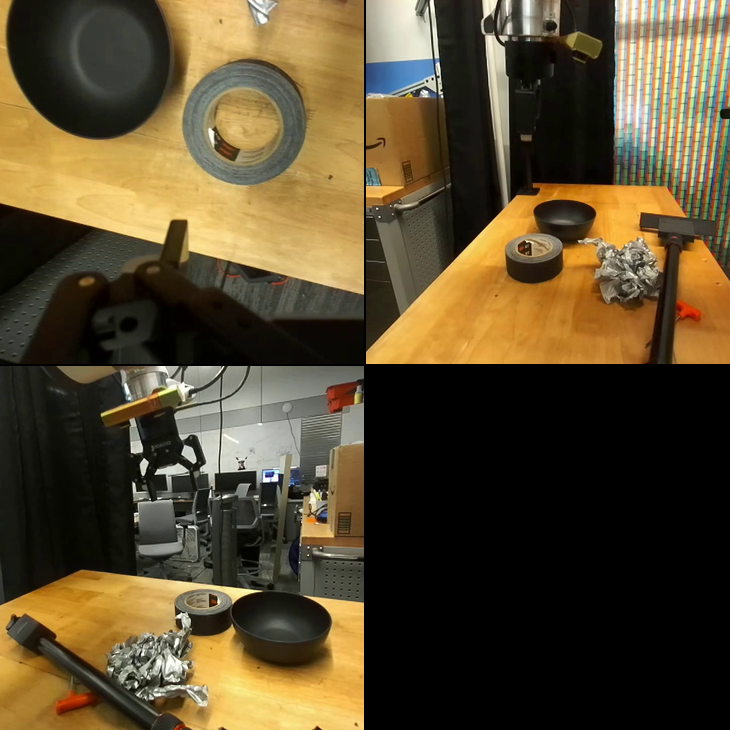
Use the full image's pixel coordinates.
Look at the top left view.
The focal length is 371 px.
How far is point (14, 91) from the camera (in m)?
0.464
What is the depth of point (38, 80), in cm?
39.7
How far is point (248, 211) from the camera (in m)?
0.472
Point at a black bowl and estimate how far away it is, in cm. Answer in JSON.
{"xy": [86, 65], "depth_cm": 42.6}
